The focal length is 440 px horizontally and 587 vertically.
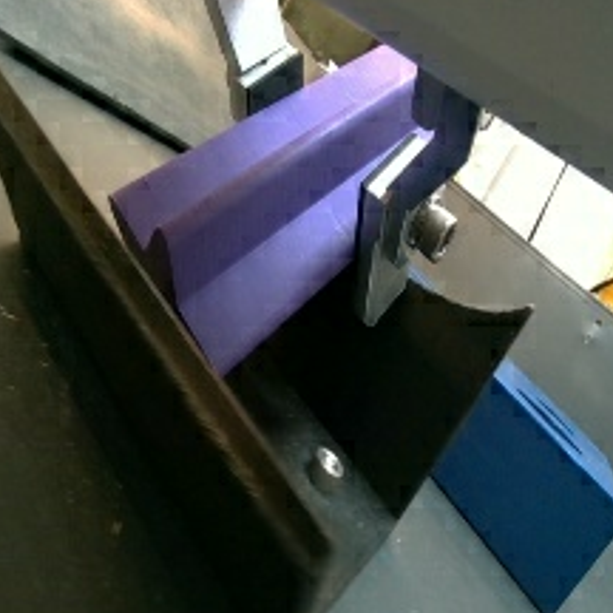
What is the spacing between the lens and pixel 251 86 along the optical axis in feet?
0.441

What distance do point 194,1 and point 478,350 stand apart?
1.285ft

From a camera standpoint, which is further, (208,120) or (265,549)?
(208,120)

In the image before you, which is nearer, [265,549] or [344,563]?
[265,549]

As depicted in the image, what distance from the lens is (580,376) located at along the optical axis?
0.497 meters

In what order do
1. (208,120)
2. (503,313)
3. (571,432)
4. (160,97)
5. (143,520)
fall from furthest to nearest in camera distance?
(208,120), (160,97), (571,432), (503,313), (143,520)

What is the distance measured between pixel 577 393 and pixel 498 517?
0.360 meters

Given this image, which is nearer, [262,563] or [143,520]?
[262,563]

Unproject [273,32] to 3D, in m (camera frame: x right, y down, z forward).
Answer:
(-0.010, -0.064, 0.139)

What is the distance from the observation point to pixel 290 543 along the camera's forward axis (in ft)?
0.194

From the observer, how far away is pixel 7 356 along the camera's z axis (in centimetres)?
9.9

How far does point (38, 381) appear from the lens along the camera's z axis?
100mm

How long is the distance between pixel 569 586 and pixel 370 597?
4.71 inches

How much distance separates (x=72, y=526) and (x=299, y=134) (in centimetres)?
8.7

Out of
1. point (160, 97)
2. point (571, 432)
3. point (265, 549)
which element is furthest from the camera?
point (160, 97)

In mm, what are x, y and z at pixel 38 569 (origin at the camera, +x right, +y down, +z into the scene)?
(-44, 33, 71)

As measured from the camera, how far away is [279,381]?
0.163 metres

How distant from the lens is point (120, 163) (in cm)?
25.5

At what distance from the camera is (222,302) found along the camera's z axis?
11.0 centimetres

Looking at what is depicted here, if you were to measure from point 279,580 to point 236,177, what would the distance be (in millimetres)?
71

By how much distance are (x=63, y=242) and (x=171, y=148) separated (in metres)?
0.306

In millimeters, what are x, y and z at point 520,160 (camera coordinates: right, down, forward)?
(302, -154, 629)

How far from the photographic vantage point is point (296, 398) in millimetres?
163
